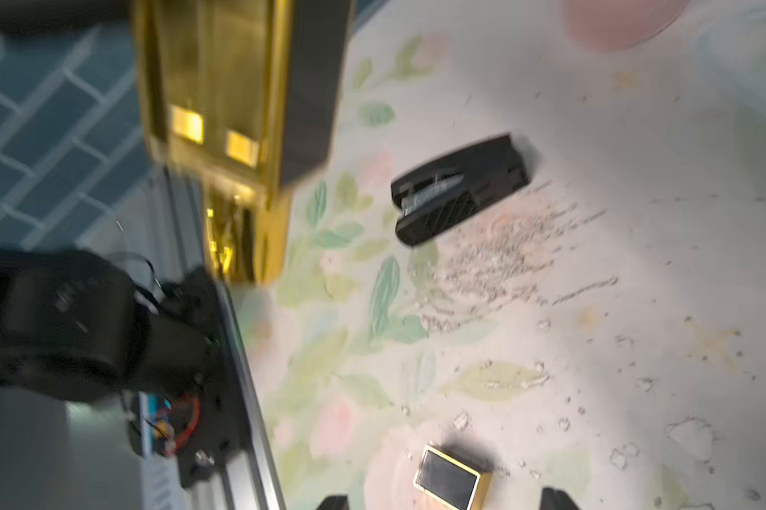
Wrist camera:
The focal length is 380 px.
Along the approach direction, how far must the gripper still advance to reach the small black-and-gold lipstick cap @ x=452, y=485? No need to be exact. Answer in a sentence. In the pointing direction, the distance still to close between the jaws and the small black-and-gold lipstick cap @ x=452, y=485 is 8 cm.
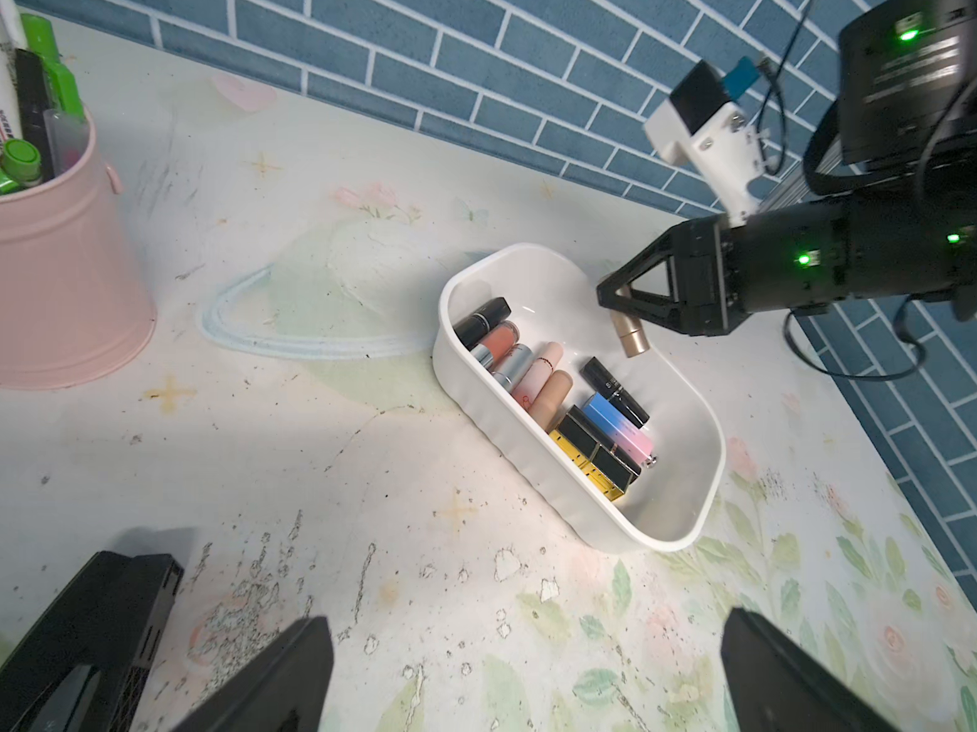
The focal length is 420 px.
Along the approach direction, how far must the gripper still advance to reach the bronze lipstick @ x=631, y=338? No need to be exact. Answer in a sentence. In the pointing direction, the distance still to close between the jaws and the bronze lipstick @ x=631, y=338 is 24 cm.
